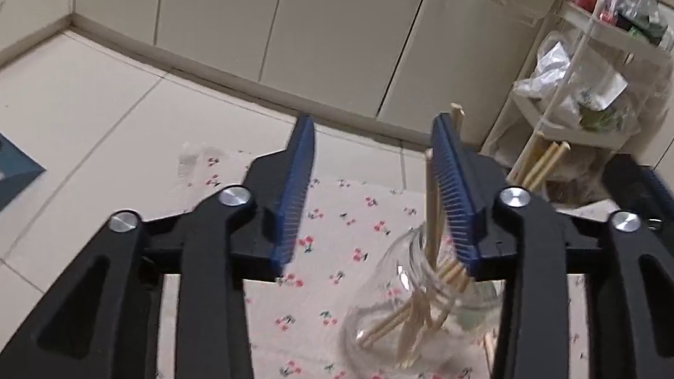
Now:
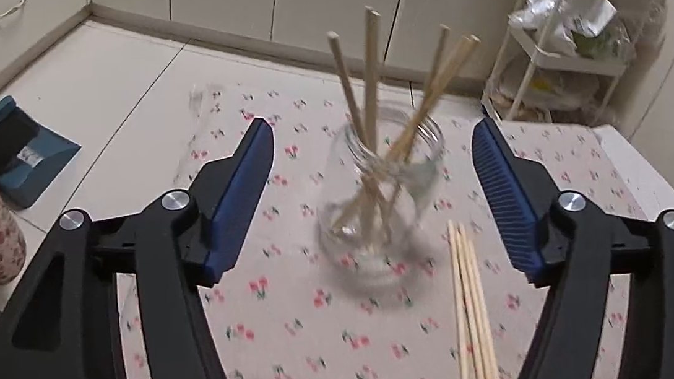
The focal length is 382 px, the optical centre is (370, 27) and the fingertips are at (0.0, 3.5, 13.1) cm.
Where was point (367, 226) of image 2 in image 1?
[406, 343]
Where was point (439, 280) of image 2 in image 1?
out of view
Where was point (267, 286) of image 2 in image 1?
out of view
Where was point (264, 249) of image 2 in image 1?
[281, 366]
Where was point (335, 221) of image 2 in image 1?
[367, 333]
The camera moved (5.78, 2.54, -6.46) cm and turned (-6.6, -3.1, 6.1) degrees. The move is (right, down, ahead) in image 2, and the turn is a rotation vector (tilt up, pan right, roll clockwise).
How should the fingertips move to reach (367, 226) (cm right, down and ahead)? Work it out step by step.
Same point in image 1: (406, 343)
Lens distortion: too large to triangulate
Depth ≈ 26.9 cm
Right of the camera ≈ -0.2 cm
Down from the camera ≈ 15.5 cm
Offset = (right, down, depth) − fingertips = (-0.2, 15.5, 26.9) − (0.0, 3.5, 13.1) = (-0.2, 12.0, 13.8) cm
Is that point where the fingertips would close? no
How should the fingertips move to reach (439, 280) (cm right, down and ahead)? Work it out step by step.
Same point in image 1: out of view, so can't triangulate
Depth ≈ 26.0 cm
Right of the camera ≈ 5.7 cm
Down from the camera ≈ 20.7 cm
Offset = (right, down, depth) − fingertips = (5.7, 20.7, 26.0) − (0.0, 3.5, 13.1) = (5.7, 17.2, 12.9) cm
Is that point where the fingertips would close? no
